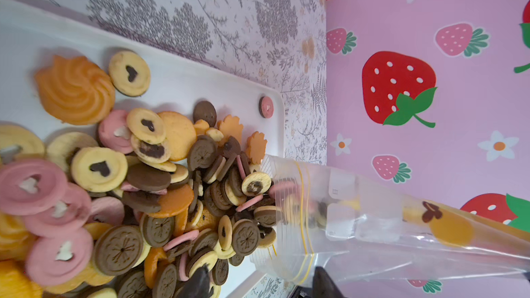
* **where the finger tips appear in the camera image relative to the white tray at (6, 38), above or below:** below
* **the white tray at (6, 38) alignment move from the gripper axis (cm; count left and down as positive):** (+14.1, -8.2)
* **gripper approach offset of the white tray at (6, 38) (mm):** 75
